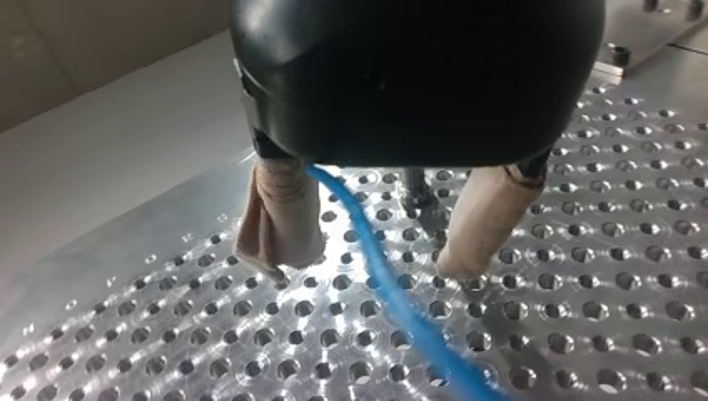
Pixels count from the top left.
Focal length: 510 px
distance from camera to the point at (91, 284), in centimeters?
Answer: 24.8
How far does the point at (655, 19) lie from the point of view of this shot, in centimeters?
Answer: 33.4
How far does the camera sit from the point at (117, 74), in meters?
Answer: 2.278
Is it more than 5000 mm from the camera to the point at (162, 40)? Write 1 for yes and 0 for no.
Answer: 0
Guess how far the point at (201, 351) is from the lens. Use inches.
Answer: 8.2
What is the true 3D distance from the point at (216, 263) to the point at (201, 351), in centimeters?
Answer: 4.9
